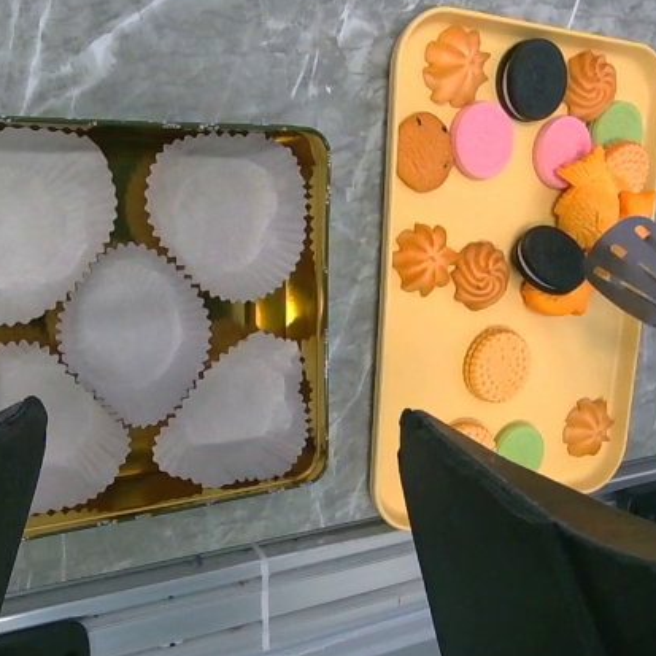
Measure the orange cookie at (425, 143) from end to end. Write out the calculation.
Real size ≈ 4.4 cm
Endpoints: (425, 111), (425, 191)
Size in pixels = 191 − 111 = 80 px
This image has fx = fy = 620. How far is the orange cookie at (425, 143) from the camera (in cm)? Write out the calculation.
Distance = focal length × real size ÷ size in pixels = 620 × 4.4 ÷ 80 = 34.1 cm
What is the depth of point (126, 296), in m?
0.292
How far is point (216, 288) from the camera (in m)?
0.299
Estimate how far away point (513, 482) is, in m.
0.097
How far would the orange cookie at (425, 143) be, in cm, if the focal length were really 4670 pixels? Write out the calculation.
Distance = focal length × real size ÷ size in pixels = 4670 × 4.4 ÷ 80 = 256.9 cm
